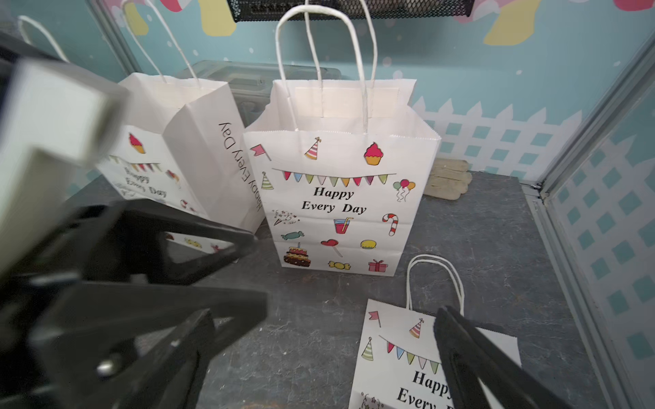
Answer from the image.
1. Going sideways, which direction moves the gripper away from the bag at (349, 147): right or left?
Left
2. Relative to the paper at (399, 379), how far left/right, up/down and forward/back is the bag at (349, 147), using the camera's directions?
7.5 cm left / 28.2 cm up / 6.2 cm back
